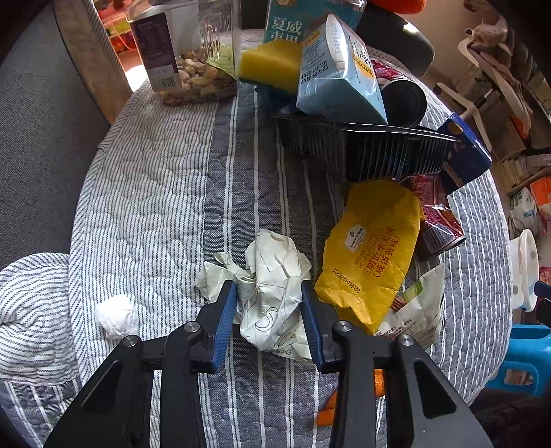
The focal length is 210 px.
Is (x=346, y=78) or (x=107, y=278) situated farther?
(x=107, y=278)

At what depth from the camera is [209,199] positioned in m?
0.147

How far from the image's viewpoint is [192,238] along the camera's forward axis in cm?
13.7

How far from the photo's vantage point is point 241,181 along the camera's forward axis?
0.154 meters

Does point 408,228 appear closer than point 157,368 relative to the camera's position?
No

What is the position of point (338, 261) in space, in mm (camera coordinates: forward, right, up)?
(128, 44, -19)

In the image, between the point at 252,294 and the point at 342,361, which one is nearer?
the point at 342,361

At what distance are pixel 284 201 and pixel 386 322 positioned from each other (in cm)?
11.2

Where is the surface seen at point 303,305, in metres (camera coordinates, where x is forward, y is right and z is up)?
(0.103, 0.017, -0.037)

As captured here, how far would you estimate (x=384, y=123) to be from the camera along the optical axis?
0.306ft

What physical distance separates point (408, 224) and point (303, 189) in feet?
0.270

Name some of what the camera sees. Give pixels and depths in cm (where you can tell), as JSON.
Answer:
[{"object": "crumpled white paper", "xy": [276, 269], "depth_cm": 11.4}, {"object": "grey striped quilt", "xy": [165, 193], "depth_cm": 14.4}, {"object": "white snack packet", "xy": [420, 307], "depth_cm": 10.4}, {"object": "nut jar", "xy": [186, 52]}, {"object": "light blue carton", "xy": [338, 69], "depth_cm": 7.8}, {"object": "dented red can", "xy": [437, 214], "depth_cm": 13.6}]

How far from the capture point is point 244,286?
118mm

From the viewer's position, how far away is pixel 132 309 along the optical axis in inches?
4.43

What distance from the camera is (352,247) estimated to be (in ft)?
0.427

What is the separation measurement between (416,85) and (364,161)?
9.3cm

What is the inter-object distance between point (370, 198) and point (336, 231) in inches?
1.33

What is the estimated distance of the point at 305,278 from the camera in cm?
12.3
